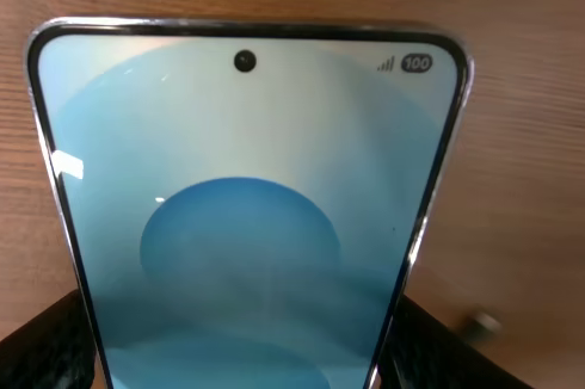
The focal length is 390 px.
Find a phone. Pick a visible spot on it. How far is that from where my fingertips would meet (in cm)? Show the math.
Where the fingertips would meet: at (234, 312), depth ~ 9.5 cm
Phone: at (246, 139), depth ~ 6.7 cm
Ahead = object depth - fingertip depth = 6.7 - 9.5 = -2.8 cm
Right of the fingertips ~ 0.2 cm
Down from the fingertips ~ -4.0 cm
Straight-line distance = sqrt(ahead**2 + right**2 + down**2) = sqrt((-2.8)**2 + 0.2**2 + (-4.0)**2) = 4.9 cm
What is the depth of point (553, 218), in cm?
18.2
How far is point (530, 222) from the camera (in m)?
0.18
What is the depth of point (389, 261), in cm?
7.7
